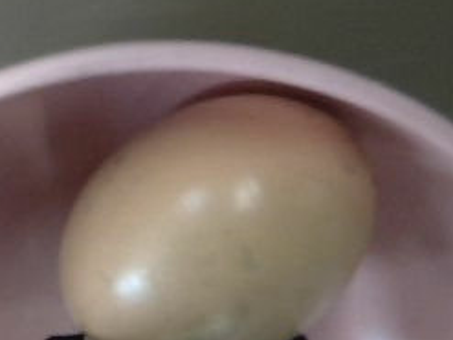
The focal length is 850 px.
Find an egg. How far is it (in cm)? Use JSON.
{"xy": [222, 226], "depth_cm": 13.5}
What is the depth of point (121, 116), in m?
0.151
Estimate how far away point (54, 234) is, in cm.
16.6
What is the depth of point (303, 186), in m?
0.137
